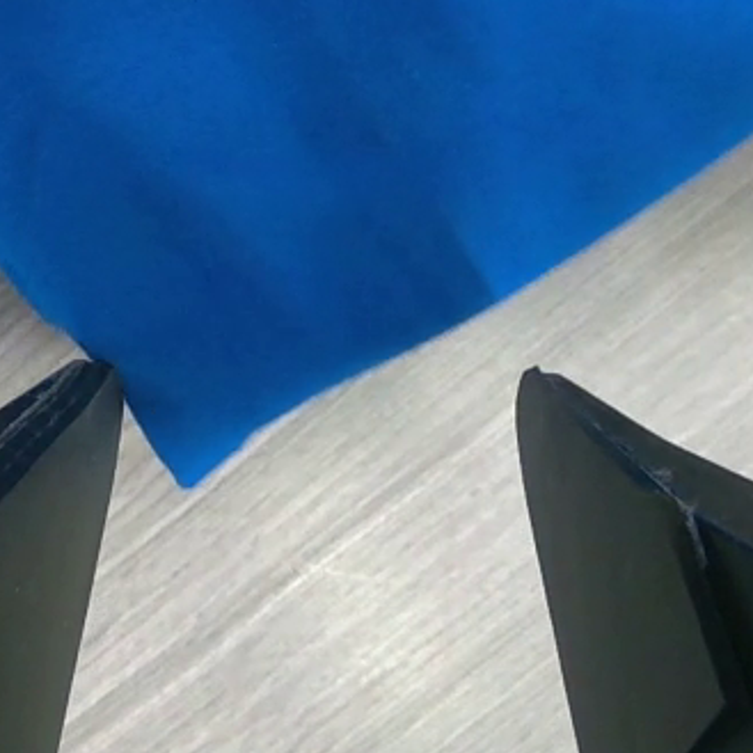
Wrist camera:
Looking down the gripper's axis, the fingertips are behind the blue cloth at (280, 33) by 3 centimetres.
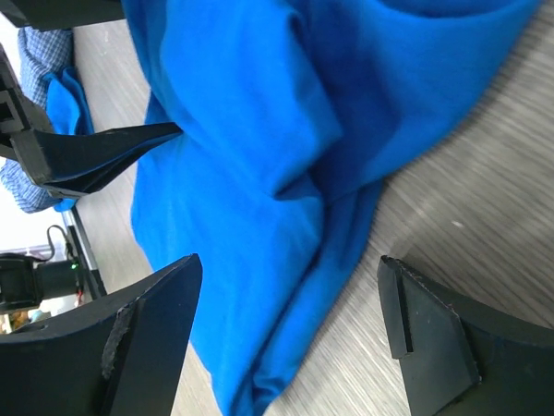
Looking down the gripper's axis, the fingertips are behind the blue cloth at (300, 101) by 3 centimetres.
